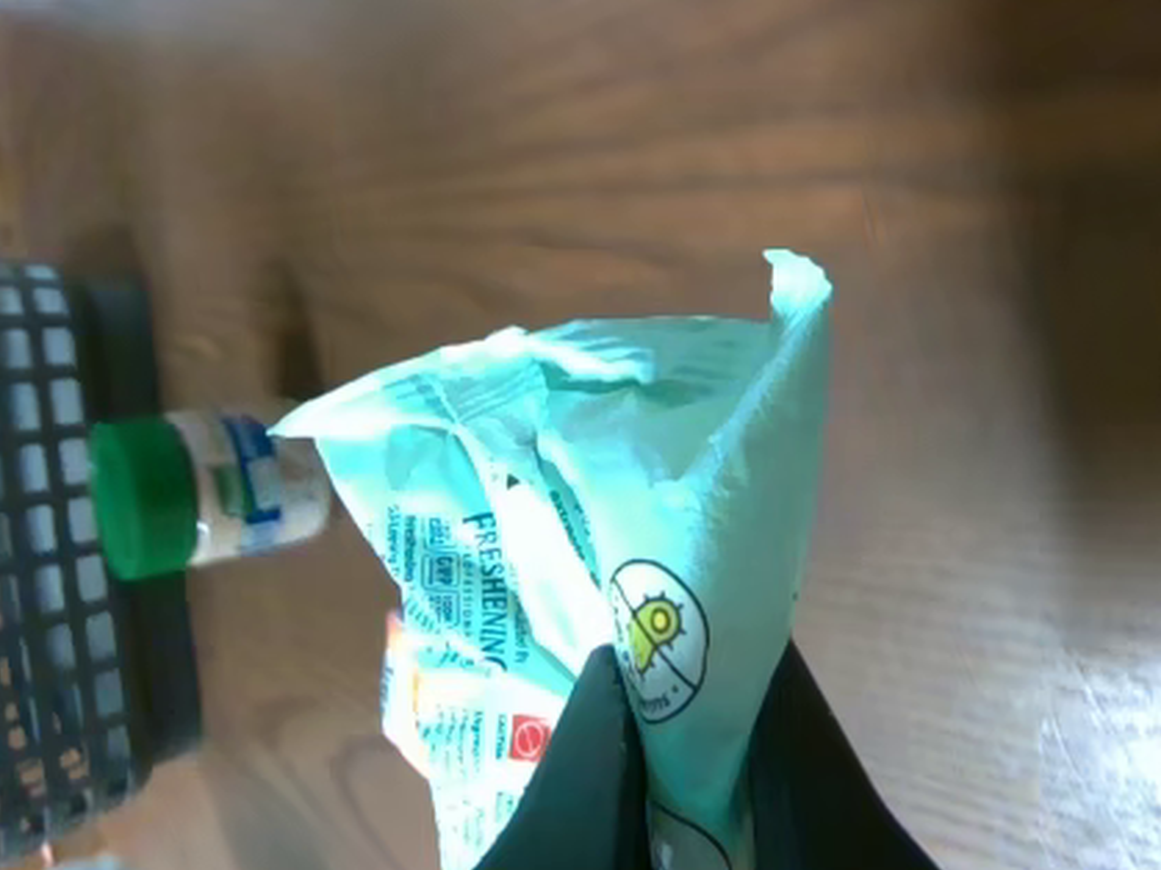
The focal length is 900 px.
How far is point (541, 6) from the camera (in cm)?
26.9
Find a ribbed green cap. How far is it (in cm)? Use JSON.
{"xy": [145, 486], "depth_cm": 34.8}
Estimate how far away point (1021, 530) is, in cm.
18.6
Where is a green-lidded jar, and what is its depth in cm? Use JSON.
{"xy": [214, 491], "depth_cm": 36.0}
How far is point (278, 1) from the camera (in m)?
0.388
